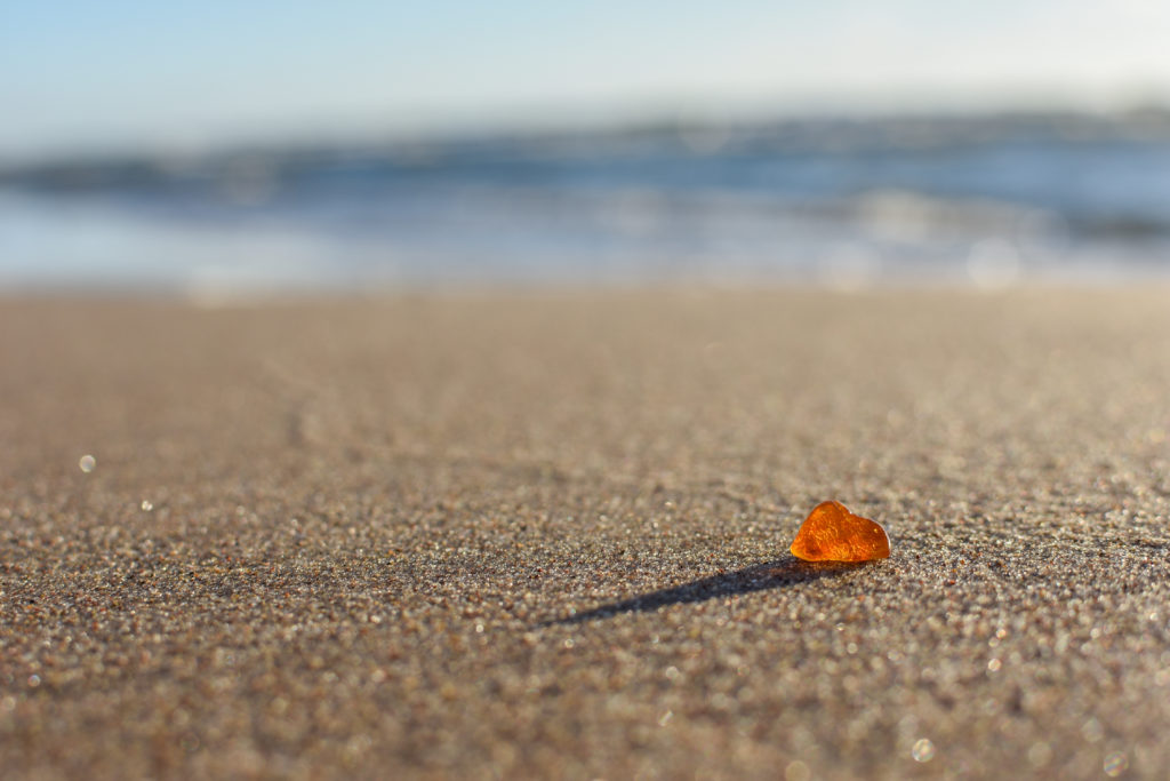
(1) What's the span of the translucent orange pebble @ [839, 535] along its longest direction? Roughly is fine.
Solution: 2 cm.
